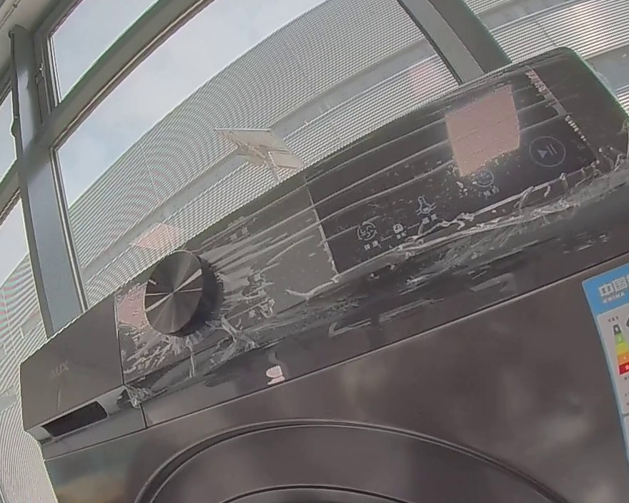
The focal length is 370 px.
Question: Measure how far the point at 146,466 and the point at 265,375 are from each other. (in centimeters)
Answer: 14.5 centimeters

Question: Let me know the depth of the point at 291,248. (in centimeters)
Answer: 22.7 centimeters

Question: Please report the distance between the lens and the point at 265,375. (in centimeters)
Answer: 22.0 centimeters

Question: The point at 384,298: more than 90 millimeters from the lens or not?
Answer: yes

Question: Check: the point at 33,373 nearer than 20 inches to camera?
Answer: yes

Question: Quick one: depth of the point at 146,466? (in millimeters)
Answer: 248 millimeters

